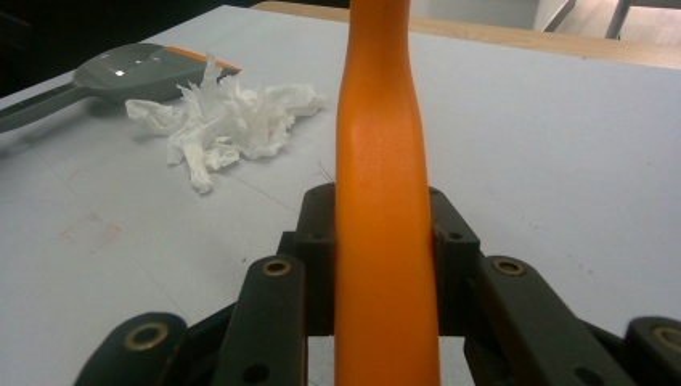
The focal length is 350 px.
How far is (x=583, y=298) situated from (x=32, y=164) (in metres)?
0.46

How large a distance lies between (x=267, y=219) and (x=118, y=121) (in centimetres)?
25.1

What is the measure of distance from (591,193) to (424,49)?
0.25 metres

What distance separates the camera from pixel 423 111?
0.31 m

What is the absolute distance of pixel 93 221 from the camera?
0.871 feet

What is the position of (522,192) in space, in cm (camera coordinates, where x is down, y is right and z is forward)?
(0.0, 12.0, 22.8)

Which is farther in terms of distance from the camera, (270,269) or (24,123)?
(24,123)

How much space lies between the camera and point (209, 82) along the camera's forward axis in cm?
29.6

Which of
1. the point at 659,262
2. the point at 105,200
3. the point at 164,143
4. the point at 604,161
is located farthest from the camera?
the point at 164,143

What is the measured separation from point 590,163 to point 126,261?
1.057 feet

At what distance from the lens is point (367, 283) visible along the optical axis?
0.07 meters

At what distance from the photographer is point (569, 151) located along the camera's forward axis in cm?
24.9

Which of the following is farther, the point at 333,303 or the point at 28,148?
the point at 28,148

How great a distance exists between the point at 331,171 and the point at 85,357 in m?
0.19

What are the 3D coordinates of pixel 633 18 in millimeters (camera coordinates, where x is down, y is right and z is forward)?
(-822, 1389, 1643)

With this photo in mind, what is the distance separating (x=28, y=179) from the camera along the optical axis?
1.044ft

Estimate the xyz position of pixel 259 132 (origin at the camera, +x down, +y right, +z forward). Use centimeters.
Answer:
(-5.0, -6.7, 29.0)

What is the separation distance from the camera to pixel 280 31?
505 millimetres

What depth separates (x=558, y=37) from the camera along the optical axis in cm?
41.5

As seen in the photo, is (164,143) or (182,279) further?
(164,143)

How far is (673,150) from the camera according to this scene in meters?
0.24

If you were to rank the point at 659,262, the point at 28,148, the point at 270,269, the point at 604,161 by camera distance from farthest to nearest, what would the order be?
1. the point at 28,148
2. the point at 604,161
3. the point at 659,262
4. the point at 270,269

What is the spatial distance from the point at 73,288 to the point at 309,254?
22.4 cm
